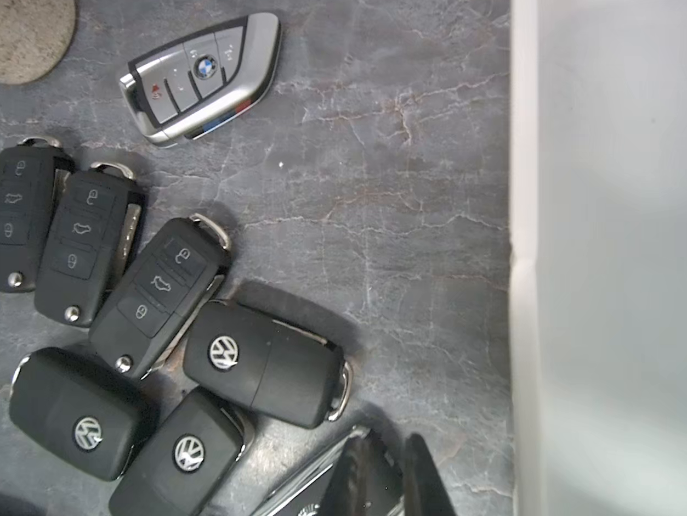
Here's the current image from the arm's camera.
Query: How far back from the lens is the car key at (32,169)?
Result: The estimated depth of the car key at (32,169) from the camera is 16.7 centimetres.
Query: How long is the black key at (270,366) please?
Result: The real-world length of the black key at (270,366) comes to approximately 6.9 centimetres.
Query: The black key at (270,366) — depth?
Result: The black key at (270,366) appears at a camera distance of 14.4 centimetres.
